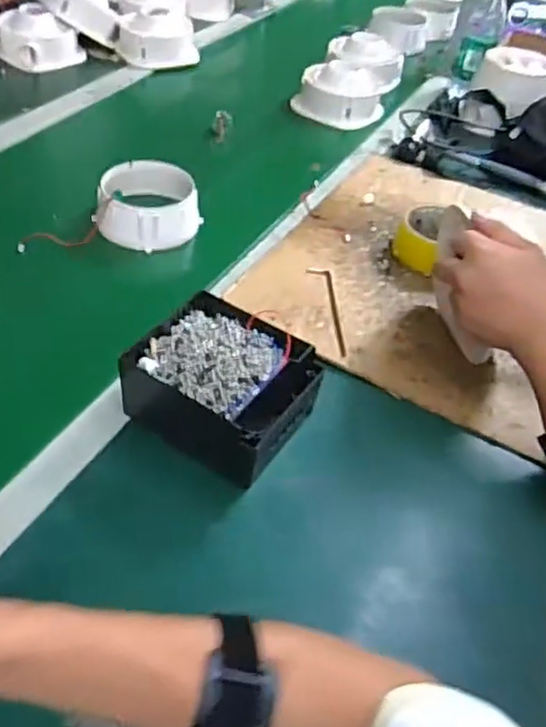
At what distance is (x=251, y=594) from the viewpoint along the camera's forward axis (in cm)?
51.4

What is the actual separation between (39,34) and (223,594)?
948mm

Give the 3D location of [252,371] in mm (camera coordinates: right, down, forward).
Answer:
(-19, 8, 545)

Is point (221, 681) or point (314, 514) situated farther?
point (314, 514)

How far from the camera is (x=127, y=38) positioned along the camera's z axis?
1131 millimetres

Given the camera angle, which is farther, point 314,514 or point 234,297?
point 234,297

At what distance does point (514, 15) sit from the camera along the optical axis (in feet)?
4.412

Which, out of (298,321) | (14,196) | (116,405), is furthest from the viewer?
(14,196)

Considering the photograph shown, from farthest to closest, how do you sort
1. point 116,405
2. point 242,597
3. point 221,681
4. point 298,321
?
point 298,321 → point 116,405 → point 242,597 → point 221,681

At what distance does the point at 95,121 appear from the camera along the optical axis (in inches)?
48.39

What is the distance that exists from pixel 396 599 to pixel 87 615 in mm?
279

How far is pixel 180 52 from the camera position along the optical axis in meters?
1.151

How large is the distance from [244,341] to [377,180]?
1.526 ft

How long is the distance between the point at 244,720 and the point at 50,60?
1074mm

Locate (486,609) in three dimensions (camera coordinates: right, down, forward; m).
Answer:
(0.157, 0.185, 0.492)

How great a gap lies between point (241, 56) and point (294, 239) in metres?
0.842

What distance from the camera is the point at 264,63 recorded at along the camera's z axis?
1478 mm

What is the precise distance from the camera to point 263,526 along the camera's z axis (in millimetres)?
530

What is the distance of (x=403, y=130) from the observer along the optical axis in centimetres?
102.8

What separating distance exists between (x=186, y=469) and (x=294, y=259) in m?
0.327

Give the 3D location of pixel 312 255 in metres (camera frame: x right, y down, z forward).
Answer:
(0.044, -0.127, 0.781)

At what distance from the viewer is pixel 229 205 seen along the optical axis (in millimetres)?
1032

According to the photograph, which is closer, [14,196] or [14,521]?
[14,521]
